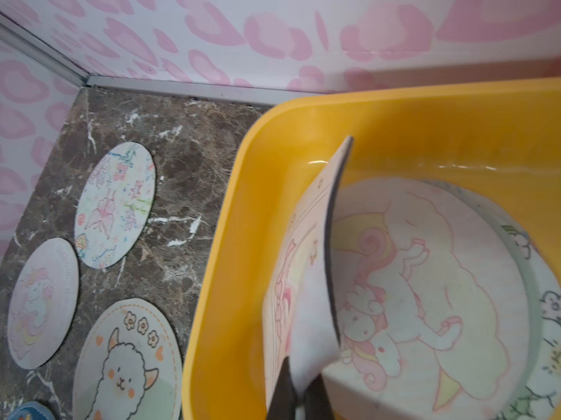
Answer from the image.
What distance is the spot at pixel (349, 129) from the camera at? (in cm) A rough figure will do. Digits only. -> 19
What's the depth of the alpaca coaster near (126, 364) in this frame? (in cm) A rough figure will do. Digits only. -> 29
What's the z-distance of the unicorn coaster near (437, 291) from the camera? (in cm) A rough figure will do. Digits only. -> 16
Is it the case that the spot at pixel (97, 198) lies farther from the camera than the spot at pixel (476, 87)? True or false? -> True.
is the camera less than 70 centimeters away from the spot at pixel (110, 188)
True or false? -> True.
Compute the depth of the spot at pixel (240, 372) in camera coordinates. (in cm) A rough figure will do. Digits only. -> 20
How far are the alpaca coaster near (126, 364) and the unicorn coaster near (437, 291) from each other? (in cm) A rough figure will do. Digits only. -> 34
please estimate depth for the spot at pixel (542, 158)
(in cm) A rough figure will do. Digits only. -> 15
